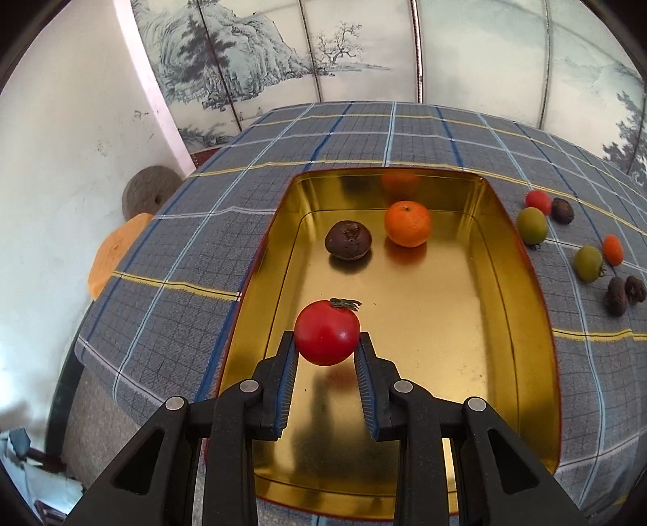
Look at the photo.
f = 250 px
Depth of point <442, 236> from the viewer? Looks like 20.5 centimeters.
Depth of point <172, 98> from the viewer? Looks like 101.5 centimeters.
Depth of point <408, 226> from the viewer? Looks like 18.2 centimeters.
Depth of point <172, 183> from the viewer? Looks like 129.7 centimeters.
Depth of point <373, 145> from the viewer? Looks like 33.2 centimeters.
Depth of point <372, 414> from the viewer? Looks like 7.2 centimeters.
Compute the depth of point <134, 142> in camera coordinates. Approximately 102.4 centimeters.
